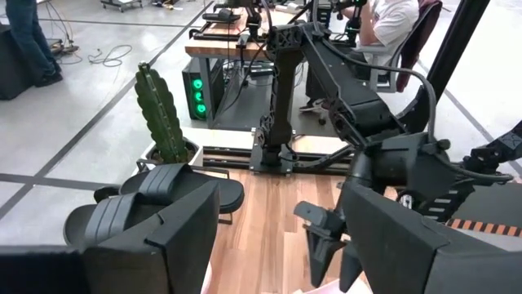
Say whether I should move up or down, in my camera's view, to point at the strap at (x=109, y=216).
Answer: down
Estimate how far from the lens the strap at (x=109, y=216) is. I need it in mm. Leave out the unit.
Answer: 430
Is the strap at (x=109, y=216) to your left, gripper-wise?
Answer: Yep
